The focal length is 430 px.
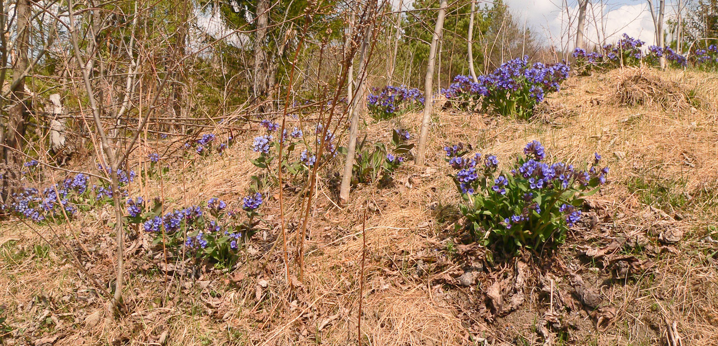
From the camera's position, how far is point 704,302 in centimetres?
216

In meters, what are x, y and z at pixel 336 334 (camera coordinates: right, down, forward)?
(-0.12, 0.90, 2.38)

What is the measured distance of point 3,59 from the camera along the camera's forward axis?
3693 mm

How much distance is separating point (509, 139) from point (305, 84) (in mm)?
3527

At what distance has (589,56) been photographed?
586 centimetres

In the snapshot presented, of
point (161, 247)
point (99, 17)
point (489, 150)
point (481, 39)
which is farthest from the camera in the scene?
point (481, 39)

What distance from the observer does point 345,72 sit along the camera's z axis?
1826 millimetres

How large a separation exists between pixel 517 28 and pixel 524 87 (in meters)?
12.4

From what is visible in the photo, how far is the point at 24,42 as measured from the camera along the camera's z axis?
364cm

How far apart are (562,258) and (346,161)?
5.23 feet

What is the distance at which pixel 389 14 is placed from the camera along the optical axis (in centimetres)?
254

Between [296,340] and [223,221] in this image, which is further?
[223,221]

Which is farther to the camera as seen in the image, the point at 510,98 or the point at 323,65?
the point at 323,65

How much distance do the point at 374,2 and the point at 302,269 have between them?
1.58 m

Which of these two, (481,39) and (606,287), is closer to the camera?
(606,287)

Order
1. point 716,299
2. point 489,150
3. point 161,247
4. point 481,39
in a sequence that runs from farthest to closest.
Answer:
point 481,39, point 489,150, point 161,247, point 716,299

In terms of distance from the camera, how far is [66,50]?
160 inches

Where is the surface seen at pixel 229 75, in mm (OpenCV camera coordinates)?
(-2317, -1743, 7652)

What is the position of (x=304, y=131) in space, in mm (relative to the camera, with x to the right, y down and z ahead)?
(-612, -470, 4836)

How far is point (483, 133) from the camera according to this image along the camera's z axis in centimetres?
417

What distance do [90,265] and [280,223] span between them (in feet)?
4.46

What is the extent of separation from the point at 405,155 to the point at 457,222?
1209 mm

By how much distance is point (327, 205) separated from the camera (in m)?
3.47
